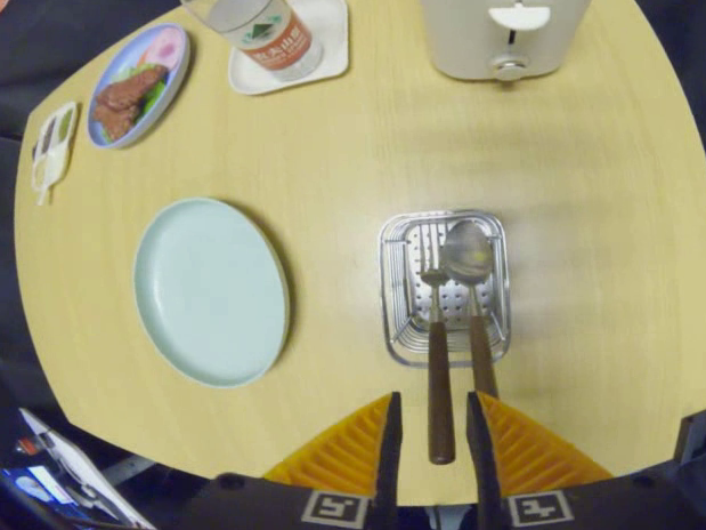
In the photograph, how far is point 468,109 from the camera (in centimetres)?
28.4

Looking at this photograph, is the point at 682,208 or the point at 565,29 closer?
the point at 565,29

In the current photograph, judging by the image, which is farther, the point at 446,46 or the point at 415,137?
the point at 415,137

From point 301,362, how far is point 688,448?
418mm

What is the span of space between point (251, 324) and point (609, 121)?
0.406m

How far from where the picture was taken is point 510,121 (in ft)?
0.902

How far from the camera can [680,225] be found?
0.767 ft

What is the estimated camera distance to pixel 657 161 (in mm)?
236

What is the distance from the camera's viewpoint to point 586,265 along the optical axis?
26.5 cm

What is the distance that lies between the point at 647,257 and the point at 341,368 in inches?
11.97

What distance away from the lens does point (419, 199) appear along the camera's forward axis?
0.303 m

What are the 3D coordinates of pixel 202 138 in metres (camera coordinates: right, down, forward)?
(-0.176, -0.152, 0.362)

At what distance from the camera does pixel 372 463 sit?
92mm

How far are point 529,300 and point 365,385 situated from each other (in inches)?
6.80

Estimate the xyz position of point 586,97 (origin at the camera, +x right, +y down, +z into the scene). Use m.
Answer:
(0.205, -0.177, 0.251)

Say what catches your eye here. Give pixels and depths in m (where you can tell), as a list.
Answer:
- pale blue plate (210,290): 0.364 m
- small white tray (54,147)
- water bottle (245,9)
- fork (439,370)
- wire cutlery holder (390,284)
- spoon (469,253)

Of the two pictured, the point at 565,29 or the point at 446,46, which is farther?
the point at 446,46

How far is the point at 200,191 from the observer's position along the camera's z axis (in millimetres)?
366
